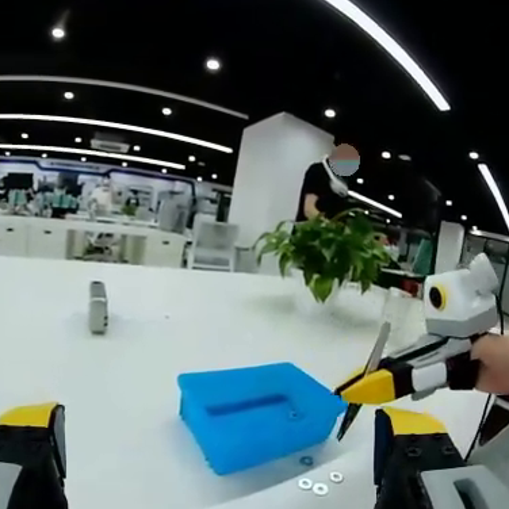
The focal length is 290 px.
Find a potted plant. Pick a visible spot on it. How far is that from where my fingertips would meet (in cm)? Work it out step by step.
Where the fingertips would meet: pixel (230, 404), depth ≈ 11.6 cm
Potted plant: pixel (335, 251), depth ≈ 69.8 cm
Forward = object depth - fingertip depth = 69.8 - 11.6 = 58.2 cm
Right of the fingertips ≈ 28.8 cm
Down from the fingertips ≈ -10.9 cm
Straight-line distance = sqrt(forward^2 + right^2 + down^2) = sqrt(58.2^2 + 28.8^2 + (-10.9)^2) = 65.8 cm
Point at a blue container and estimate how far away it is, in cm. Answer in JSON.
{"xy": [251, 416], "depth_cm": 31.7}
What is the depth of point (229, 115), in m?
3.936
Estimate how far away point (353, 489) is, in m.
0.200
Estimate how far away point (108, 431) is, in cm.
25.0
